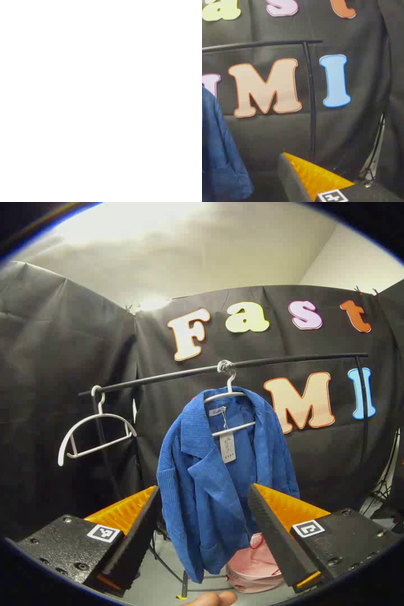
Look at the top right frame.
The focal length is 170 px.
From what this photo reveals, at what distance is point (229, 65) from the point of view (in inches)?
31.94

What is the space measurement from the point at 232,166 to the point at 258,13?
0.897 m

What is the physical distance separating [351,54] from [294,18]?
394mm

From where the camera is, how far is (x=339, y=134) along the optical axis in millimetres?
942

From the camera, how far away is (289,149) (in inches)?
34.98

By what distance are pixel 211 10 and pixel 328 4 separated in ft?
2.401

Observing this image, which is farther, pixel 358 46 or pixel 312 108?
pixel 358 46

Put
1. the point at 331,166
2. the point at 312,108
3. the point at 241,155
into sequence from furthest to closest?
the point at 331,166, the point at 241,155, the point at 312,108

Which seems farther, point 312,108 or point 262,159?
point 262,159

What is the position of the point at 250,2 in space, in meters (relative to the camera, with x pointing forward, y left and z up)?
(0.813, 0.251, 0.658)

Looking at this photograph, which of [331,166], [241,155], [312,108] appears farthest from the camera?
[331,166]

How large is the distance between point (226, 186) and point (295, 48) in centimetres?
80.9

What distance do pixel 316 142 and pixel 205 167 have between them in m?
0.587

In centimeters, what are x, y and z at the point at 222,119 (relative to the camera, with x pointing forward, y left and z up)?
(54.7, 28.1, -7.8)

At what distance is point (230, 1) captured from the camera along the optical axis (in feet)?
2.563

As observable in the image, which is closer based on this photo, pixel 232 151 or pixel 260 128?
pixel 232 151

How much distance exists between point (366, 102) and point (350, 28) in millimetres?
485

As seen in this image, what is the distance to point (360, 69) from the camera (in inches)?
37.12

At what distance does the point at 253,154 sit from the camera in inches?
33.63

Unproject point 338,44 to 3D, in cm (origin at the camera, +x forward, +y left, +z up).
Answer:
(90.9, -22.6, 34.3)

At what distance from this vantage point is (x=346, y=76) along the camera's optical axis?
926 mm

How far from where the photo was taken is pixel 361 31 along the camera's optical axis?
36.89 inches

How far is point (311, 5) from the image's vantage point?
2.887 ft
